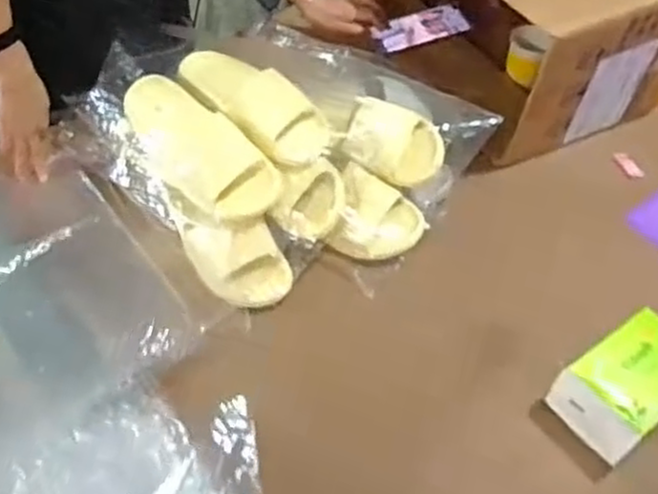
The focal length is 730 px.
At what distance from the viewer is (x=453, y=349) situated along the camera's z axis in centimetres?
91.6

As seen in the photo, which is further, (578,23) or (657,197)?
(657,197)

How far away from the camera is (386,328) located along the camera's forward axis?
0.92 m

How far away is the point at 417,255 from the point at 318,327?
160mm

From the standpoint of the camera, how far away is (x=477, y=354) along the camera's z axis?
2.999 feet

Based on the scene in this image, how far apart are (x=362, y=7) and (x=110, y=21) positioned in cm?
39.2

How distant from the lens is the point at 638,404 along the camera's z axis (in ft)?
2.58

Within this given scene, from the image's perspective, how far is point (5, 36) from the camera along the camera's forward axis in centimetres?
85.4

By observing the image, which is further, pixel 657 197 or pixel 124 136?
pixel 657 197

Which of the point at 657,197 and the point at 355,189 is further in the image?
the point at 657,197

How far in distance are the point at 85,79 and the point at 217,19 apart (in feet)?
1.70

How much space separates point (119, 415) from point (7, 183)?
40.7cm

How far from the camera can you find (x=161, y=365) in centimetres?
80.7

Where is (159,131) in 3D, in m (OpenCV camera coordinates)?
(-0.219, -0.149, 0.909)

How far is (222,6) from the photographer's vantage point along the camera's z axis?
1.43 m

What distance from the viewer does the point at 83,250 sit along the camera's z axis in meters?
0.89

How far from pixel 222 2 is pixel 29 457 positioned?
3.274 feet

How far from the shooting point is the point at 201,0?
143.8 cm

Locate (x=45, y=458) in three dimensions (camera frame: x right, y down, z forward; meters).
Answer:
(-0.286, 0.210, 0.725)

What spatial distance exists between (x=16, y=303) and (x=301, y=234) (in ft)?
1.16

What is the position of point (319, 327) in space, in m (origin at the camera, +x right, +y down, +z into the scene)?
(-0.018, 0.091, 0.899)
